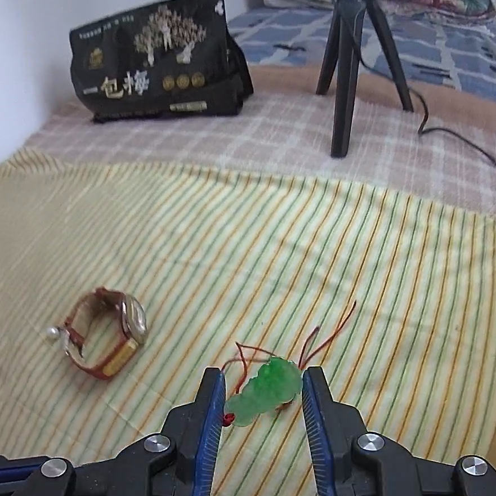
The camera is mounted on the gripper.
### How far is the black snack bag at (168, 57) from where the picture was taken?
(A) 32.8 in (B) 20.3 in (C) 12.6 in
C

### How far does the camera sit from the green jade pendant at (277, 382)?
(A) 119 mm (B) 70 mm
A

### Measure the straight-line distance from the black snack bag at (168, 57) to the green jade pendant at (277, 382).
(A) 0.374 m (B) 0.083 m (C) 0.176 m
A

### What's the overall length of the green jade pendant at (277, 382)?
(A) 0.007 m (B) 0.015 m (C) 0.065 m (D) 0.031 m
D

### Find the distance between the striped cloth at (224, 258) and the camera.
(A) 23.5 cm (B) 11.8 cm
A

